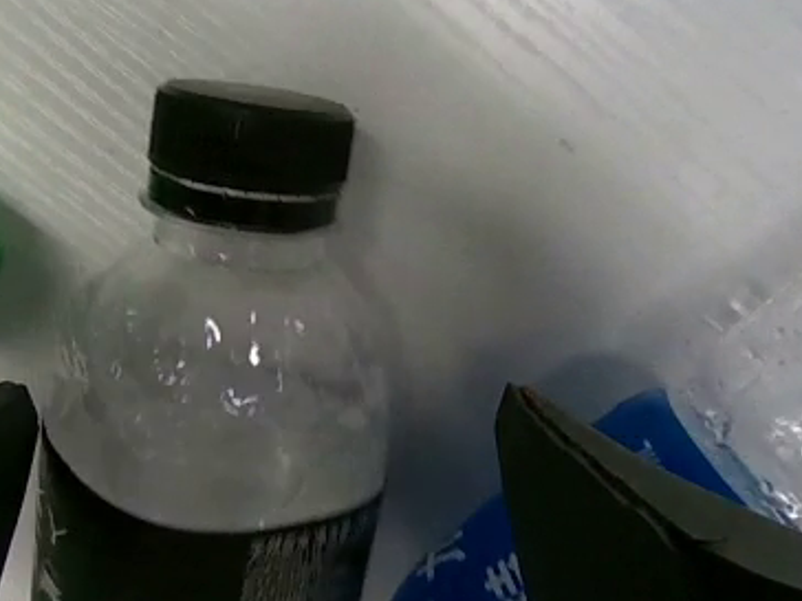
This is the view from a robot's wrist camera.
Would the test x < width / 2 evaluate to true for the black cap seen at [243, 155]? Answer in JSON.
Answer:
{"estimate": "yes"}
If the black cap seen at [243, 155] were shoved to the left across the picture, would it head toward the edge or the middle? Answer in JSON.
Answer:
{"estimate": "the edge"}
